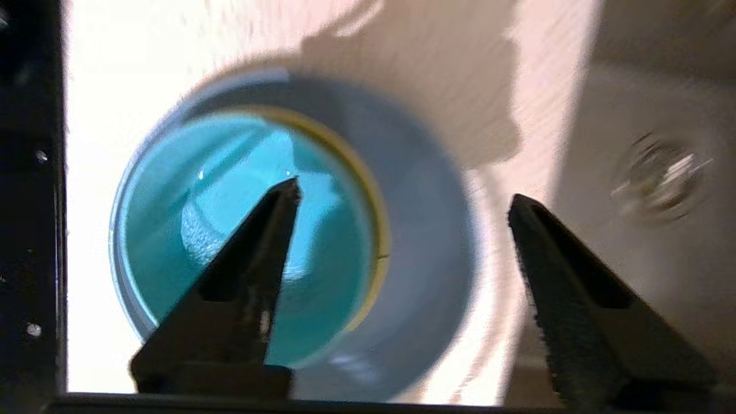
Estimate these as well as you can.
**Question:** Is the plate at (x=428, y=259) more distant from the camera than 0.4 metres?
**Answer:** No.

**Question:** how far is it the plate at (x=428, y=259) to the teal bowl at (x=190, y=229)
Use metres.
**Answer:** 0.139 metres.

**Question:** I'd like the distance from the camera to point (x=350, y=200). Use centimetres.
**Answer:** 21.4 centimetres.

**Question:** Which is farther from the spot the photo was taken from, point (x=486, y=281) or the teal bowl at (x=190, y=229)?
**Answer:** Point (x=486, y=281).

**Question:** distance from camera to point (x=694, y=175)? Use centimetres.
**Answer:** 45.8 centimetres.

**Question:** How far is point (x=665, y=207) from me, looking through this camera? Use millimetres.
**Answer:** 466 millimetres.

